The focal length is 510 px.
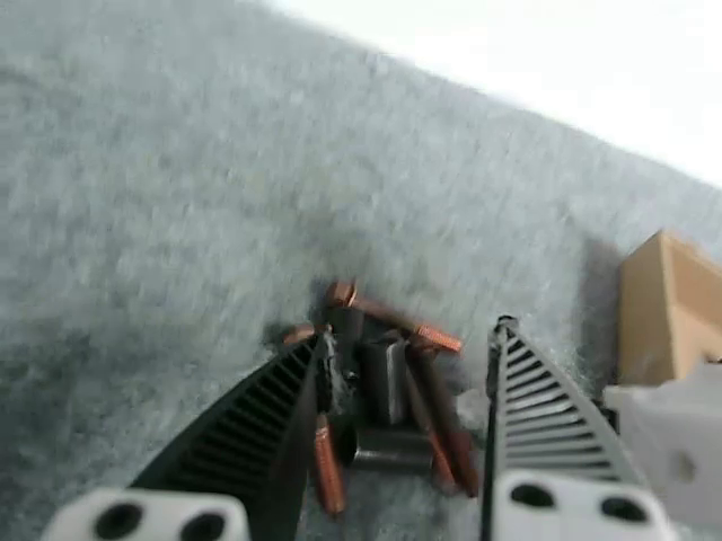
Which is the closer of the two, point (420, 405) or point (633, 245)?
point (420, 405)

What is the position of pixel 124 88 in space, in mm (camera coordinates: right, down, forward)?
(-129, -100, 280)

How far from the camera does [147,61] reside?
0.994 ft

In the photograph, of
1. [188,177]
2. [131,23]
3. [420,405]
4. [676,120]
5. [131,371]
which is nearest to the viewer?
[131,371]

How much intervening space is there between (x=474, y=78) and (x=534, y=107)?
0.246 ft

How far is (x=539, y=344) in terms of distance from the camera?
294 mm

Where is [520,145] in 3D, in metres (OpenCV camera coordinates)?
(0.141, -0.110, 0.450)

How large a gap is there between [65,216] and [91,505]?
175 mm

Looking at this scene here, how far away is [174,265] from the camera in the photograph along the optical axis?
22.2 cm

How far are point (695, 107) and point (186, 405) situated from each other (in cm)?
57.5

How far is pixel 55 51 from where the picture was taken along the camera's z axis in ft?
0.905

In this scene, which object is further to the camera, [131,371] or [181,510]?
[131,371]

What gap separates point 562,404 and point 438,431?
0.136m

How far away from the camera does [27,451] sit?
0.158m

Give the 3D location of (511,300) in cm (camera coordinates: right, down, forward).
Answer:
(9.1, 1.8, 30.8)

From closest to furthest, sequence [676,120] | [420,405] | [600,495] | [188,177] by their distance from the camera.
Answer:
[600,495] → [420,405] → [188,177] → [676,120]

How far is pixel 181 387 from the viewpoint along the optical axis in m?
0.190

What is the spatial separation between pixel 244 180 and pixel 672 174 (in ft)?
1.690

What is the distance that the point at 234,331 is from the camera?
0.702 feet

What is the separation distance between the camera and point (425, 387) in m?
0.226

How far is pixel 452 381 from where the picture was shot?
248 mm

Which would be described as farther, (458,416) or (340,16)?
(340,16)

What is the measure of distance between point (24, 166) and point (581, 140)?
18.96 inches
